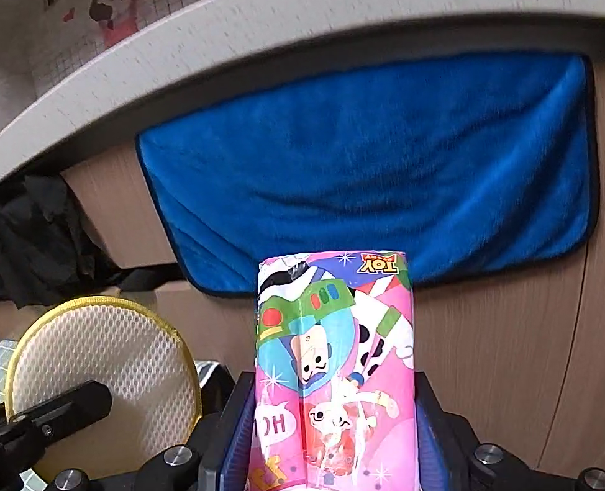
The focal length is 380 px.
true distance the spot at pixel (513, 282) to the spot at pixel (143, 109) (mm):
346
direct distance the spot at pixel (20, 421)–the spot at pixel (106, 275) (mm):
305
sensor-to-spot at pixel (20, 421) distance (mm):
115
the spot at pixel (287, 161)–the spot at pixel (373, 113) distance (mm):
73
which nearer the spot at pixel (106, 275) vs the spot at pixel (287, 161):
spot at pixel (287, 161)
